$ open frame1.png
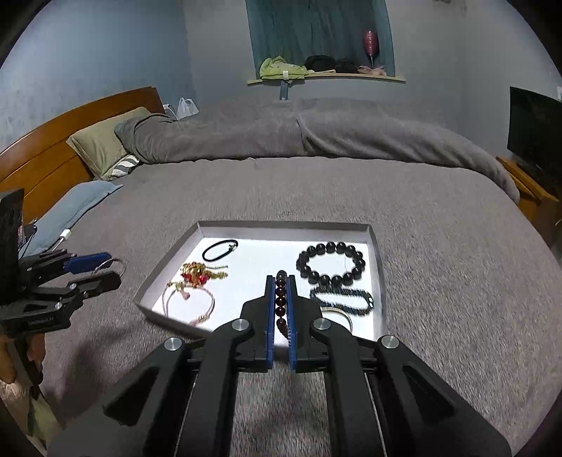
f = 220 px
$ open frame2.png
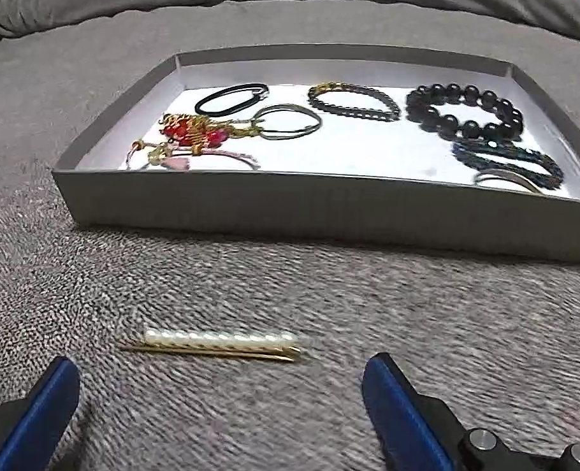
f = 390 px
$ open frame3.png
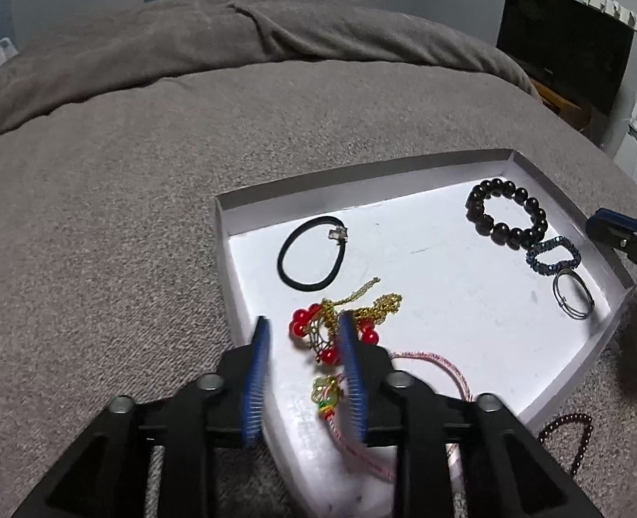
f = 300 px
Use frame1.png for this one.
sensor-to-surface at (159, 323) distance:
23.4 cm
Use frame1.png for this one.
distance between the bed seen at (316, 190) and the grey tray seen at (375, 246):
24.2 cm
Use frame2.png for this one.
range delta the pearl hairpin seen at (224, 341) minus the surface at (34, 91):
-26.8 cm
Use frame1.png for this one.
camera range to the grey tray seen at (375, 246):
26.2 cm
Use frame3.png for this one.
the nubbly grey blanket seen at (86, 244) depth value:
19.1 cm
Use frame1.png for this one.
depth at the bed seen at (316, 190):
47.2 cm
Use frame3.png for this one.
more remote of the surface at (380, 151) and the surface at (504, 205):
The surface at (380, 151)
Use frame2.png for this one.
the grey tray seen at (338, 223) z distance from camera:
16.5 cm
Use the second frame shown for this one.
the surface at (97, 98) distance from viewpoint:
34.7 cm
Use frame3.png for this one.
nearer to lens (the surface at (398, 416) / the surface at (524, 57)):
The surface at (398, 416)
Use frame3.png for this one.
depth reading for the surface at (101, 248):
19.0 cm
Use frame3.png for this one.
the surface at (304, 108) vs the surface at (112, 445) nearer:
The surface at (112, 445)
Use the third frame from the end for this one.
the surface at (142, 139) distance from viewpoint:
96.6 cm
